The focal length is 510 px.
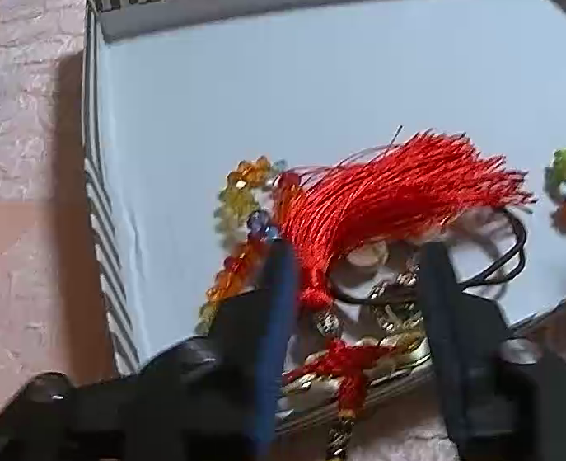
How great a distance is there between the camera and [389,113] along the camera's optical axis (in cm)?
23.0

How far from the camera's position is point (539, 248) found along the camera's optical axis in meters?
0.189

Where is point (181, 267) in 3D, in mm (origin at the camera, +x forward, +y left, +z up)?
(185, 37, -14)

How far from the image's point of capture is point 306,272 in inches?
6.61

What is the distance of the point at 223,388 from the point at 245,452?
12mm

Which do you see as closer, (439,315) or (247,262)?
(439,315)

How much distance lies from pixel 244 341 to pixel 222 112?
15.9 cm

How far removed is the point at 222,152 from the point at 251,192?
2.8 cm

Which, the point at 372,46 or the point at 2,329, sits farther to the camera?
the point at 372,46

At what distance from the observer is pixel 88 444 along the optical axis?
75mm

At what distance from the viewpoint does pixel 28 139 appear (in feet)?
0.719

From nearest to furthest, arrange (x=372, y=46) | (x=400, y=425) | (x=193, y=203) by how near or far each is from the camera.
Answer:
(x=400, y=425), (x=193, y=203), (x=372, y=46)

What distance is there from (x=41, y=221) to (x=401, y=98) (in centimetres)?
17.5

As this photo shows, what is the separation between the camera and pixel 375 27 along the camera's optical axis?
268 mm

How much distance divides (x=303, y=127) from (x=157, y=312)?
105 millimetres

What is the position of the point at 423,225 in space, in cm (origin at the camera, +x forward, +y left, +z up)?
(18.8, -5.3, 0.1)

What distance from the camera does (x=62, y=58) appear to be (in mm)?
253

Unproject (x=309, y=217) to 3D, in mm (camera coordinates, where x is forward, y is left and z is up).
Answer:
(181, -9, 5)

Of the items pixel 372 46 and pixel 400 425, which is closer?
pixel 400 425

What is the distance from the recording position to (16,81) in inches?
9.58

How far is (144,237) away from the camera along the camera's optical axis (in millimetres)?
192

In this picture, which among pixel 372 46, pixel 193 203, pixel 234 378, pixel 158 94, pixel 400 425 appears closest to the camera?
pixel 234 378

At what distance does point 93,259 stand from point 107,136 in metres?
0.057
